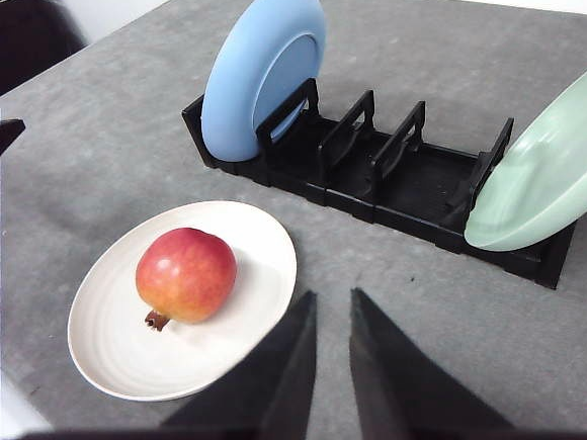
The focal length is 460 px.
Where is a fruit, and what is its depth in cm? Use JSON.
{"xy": [185, 275], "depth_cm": 36.4}
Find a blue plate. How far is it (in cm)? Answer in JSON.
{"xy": [273, 50], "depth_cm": 42.2}
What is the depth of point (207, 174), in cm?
55.3
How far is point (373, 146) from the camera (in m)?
0.532
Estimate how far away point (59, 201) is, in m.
0.556
